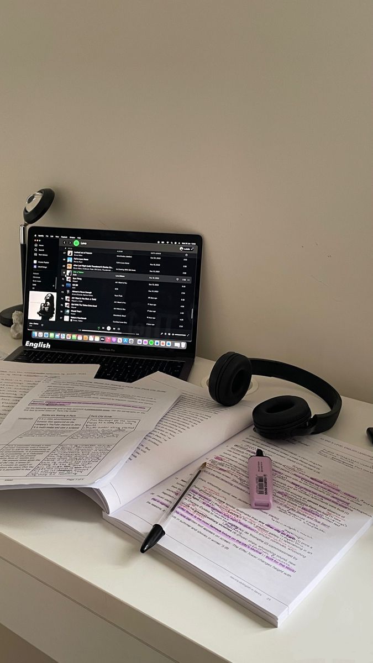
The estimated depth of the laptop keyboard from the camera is 1.41 meters.
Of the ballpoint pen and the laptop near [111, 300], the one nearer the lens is the ballpoint pen.
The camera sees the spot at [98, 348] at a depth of 1.46 meters.
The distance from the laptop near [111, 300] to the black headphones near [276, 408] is 0.37 meters.
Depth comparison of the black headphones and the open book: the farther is the black headphones.
